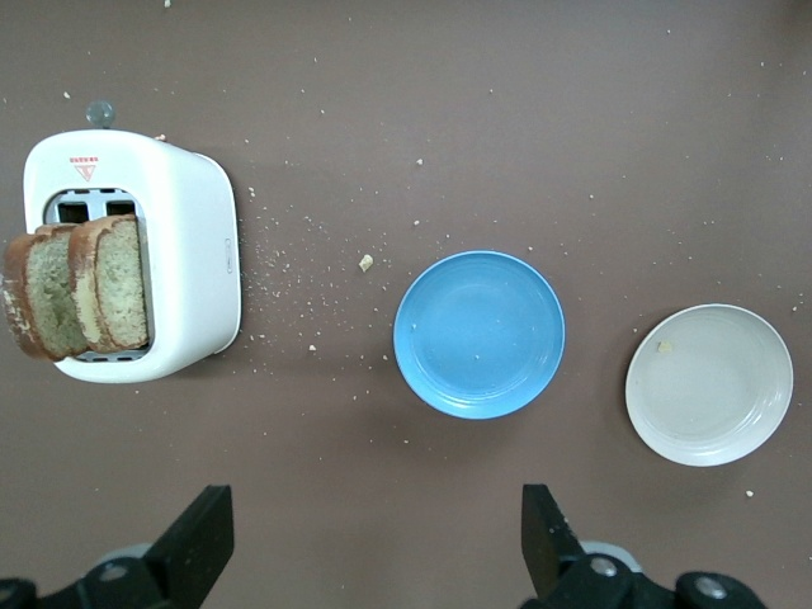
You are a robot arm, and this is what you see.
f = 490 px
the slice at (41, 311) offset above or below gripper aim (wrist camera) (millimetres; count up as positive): 43
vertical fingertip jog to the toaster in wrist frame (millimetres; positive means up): 154
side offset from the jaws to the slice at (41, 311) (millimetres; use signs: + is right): -269
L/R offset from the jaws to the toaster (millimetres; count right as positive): -258
